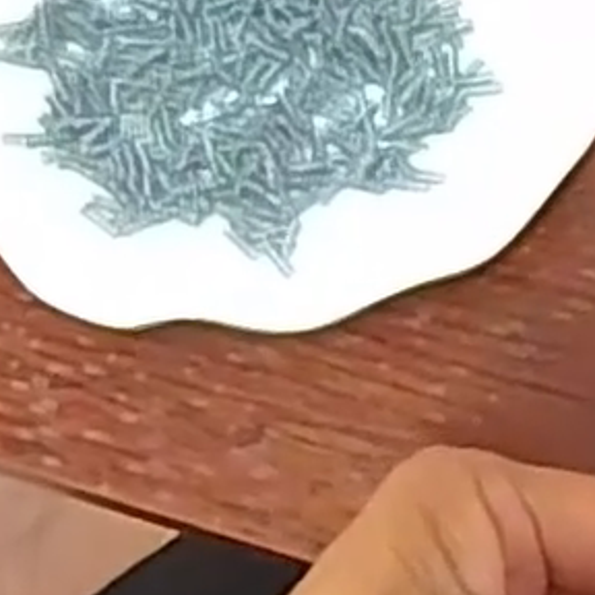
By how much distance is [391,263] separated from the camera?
322mm

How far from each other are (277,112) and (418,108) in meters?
0.04

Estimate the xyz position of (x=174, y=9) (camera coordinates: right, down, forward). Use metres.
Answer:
(-0.033, -0.077, 0.357)

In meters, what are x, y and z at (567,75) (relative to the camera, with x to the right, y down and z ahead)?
(0.069, -0.057, 0.336)

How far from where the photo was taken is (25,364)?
1.098 ft

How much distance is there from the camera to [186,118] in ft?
1.14

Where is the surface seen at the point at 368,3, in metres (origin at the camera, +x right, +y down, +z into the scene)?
(0.019, -0.079, 0.353)

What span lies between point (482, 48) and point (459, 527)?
0.16m

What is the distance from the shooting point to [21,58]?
350 millimetres

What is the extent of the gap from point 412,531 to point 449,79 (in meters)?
0.15

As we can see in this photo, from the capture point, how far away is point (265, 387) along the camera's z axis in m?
0.33

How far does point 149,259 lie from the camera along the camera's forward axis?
1.055 ft

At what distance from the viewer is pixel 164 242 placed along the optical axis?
12.80 inches

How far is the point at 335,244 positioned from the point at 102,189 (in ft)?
0.19

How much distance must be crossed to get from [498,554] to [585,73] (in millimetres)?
147

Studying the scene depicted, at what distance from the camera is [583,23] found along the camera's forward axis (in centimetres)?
34.1

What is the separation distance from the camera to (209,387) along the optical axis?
0.33 meters
